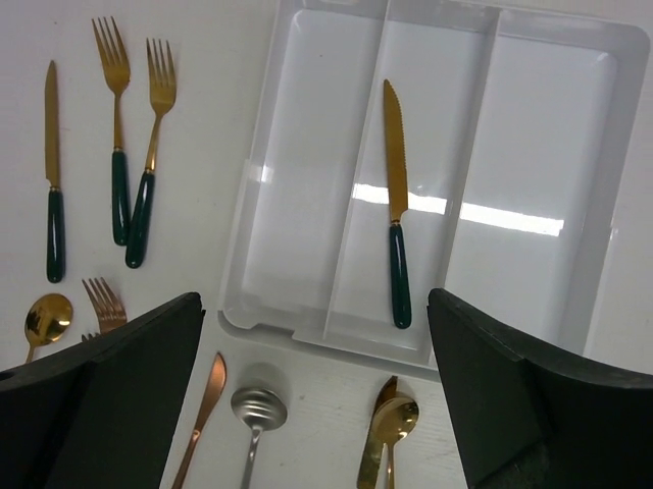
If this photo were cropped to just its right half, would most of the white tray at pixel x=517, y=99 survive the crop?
yes
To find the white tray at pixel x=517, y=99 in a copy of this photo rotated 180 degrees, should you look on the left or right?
left
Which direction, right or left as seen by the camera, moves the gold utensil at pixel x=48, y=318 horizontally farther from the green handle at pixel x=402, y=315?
left
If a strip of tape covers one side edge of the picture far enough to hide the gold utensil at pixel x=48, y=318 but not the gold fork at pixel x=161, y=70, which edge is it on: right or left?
left
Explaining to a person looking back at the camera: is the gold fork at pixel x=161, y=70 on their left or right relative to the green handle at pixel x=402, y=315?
right
